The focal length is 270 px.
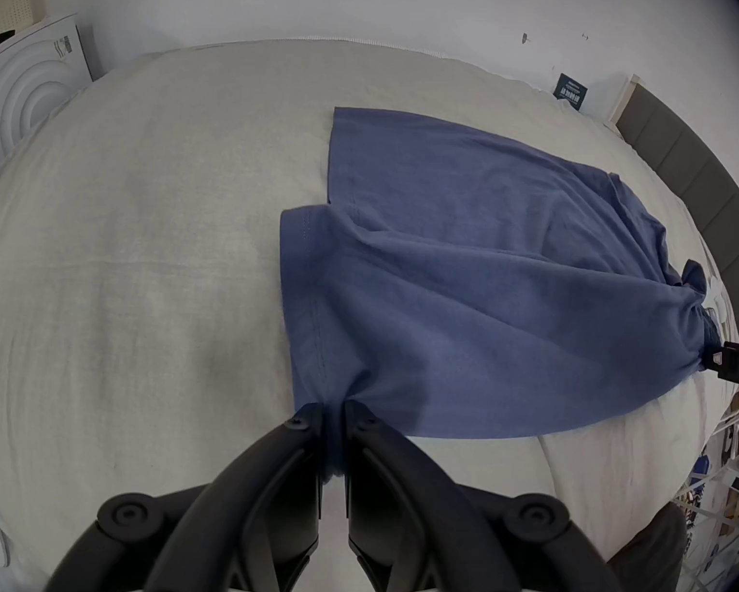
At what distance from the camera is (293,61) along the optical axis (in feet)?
1.25

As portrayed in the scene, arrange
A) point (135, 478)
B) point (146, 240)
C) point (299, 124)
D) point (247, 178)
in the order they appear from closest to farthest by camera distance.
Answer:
point (135, 478) < point (146, 240) < point (247, 178) < point (299, 124)

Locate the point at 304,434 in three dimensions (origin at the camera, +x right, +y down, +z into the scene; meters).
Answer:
(-0.020, 0.045, 0.080)

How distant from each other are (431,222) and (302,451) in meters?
0.19

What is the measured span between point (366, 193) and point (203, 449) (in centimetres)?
21.4

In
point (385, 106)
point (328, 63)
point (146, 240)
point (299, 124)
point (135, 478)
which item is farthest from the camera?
point (328, 63)

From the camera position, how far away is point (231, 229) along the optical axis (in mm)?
178

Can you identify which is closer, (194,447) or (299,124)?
(194,447)

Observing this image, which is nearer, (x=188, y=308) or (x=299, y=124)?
(x=188, y=308)

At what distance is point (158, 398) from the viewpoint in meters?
0.12

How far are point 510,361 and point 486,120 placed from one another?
1.197 feet

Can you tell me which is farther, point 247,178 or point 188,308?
point 247,178

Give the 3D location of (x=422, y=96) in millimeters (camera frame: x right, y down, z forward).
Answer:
(92, -304, 348)

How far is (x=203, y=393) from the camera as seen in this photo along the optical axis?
0.13 m

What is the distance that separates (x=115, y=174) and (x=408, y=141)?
32.3cm

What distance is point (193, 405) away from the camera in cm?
12.5

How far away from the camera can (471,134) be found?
292 mm

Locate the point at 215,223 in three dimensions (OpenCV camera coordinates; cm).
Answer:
(-11.4, -5.4, 17.8)

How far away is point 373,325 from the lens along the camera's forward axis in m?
0.16

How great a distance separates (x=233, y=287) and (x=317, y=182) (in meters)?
0.11

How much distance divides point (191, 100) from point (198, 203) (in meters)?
0.25

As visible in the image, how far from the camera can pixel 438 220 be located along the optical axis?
214mm

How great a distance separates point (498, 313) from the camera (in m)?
0.19
